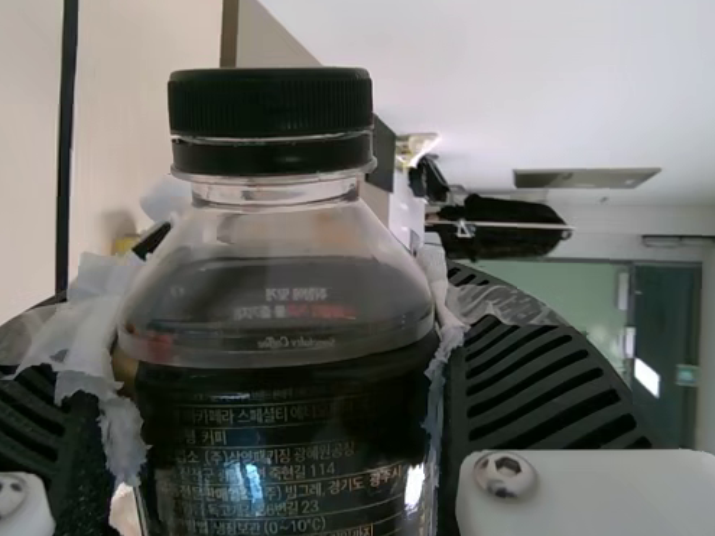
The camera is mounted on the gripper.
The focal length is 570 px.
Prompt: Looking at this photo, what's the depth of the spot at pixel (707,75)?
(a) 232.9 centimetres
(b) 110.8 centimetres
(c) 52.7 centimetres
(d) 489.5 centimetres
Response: (b) 110.8 centimetres

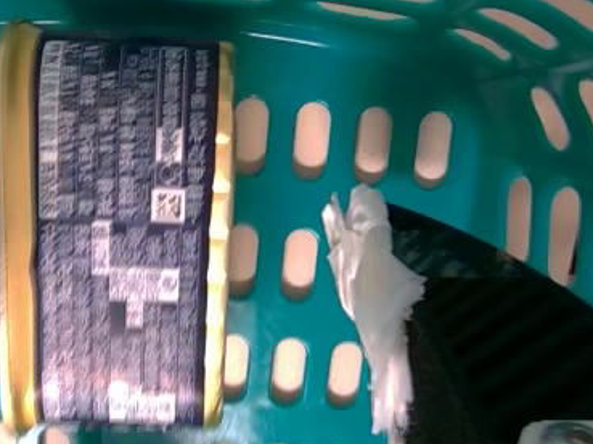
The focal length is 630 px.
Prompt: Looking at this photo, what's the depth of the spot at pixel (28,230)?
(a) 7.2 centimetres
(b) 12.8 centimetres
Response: (b) 12.8 centimetres

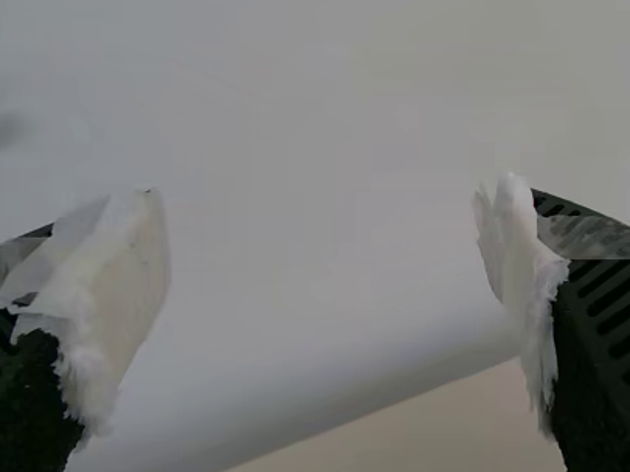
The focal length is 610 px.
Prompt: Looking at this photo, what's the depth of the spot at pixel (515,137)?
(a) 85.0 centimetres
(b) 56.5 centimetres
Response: (b) 56.5 centimetres

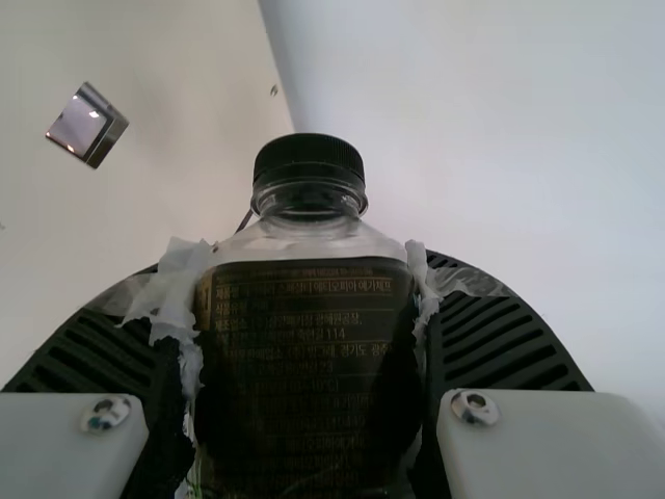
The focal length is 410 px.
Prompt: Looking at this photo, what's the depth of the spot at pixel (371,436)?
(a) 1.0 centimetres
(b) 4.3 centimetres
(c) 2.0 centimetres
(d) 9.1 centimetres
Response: (d) 9.1 centimetres

